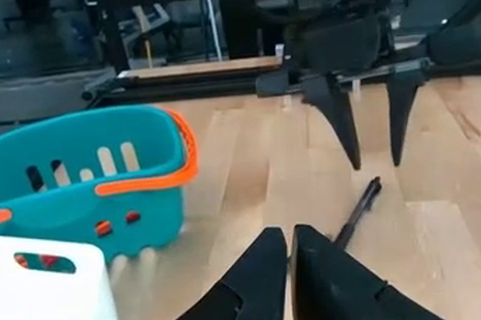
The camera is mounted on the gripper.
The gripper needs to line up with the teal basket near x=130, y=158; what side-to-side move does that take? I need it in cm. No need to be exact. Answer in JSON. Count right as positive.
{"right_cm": -14}
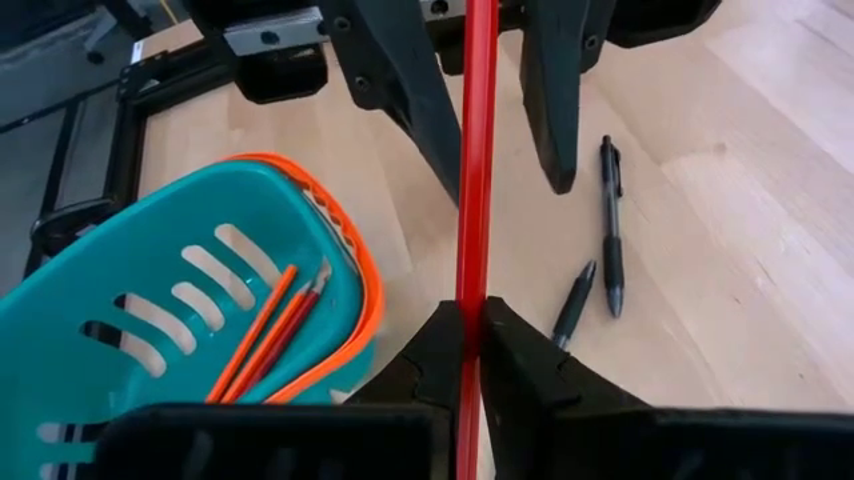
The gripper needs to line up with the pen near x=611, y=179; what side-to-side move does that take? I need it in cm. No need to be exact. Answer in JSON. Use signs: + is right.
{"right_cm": 12}
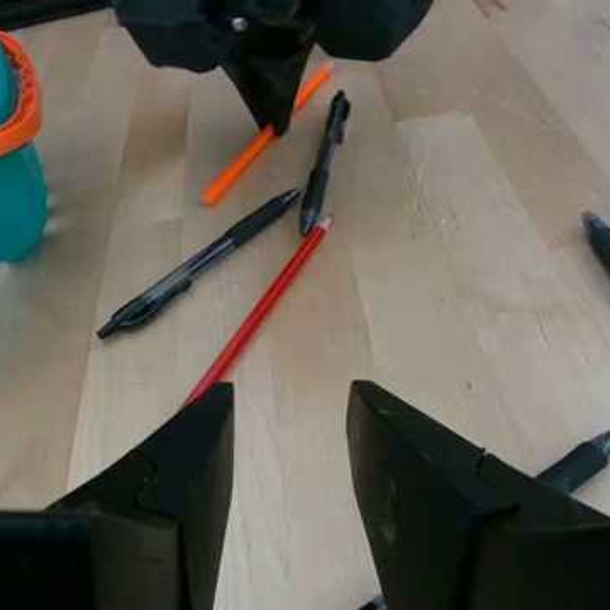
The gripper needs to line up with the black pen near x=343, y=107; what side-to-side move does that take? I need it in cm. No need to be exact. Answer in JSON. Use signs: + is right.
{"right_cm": 6}
